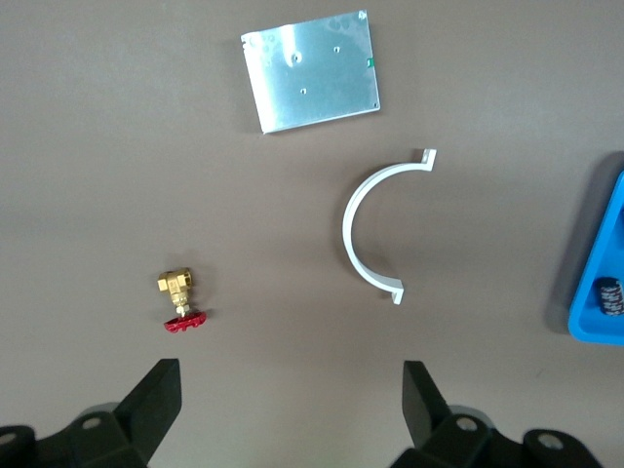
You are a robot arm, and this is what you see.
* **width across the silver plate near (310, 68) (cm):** 12.8
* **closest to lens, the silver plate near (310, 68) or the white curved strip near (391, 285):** silver plate
